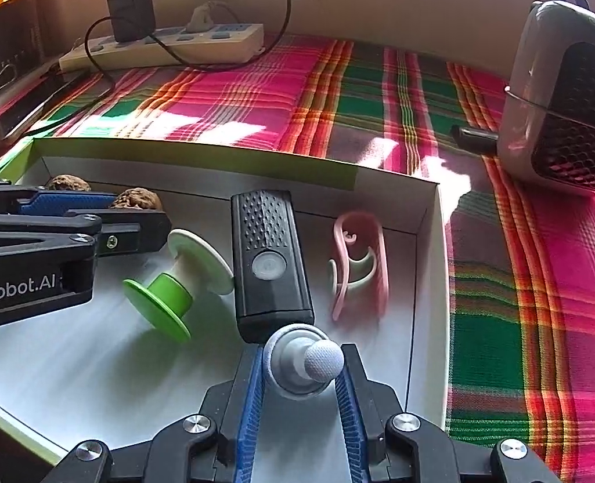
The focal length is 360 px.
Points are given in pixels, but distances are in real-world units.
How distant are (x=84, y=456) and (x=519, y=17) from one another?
20.11 inches

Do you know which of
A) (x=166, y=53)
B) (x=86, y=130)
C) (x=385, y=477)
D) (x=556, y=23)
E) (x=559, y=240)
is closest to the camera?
(x=385, y=477)

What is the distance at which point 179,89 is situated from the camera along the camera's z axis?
0.284 metres

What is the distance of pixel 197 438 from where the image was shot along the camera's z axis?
69 mm

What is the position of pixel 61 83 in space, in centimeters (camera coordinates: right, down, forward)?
(-26.3, -18.4, 30.9)

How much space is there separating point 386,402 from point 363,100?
0.832ft

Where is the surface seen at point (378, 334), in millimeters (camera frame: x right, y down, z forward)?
(33, 37, 138)

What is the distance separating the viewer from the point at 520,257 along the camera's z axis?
0.558 feet

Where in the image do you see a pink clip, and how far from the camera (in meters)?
[356,259], 0.148 meters

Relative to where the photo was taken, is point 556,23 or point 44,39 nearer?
point 556,23

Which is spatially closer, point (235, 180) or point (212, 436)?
point (212, 436)

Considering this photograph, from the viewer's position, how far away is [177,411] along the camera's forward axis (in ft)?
0.377

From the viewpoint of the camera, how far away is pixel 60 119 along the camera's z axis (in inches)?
10.55

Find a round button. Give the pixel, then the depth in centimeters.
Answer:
(268, 259), 13.4 centimeters

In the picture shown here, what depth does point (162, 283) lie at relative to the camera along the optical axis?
4.79 inches

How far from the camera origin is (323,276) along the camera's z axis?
156 millimetres

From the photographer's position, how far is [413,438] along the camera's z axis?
6.9 cm

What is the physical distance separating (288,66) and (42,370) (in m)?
0.321

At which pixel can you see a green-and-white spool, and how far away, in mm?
(177, 286), 123 mm

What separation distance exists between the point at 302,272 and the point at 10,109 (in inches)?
15.18
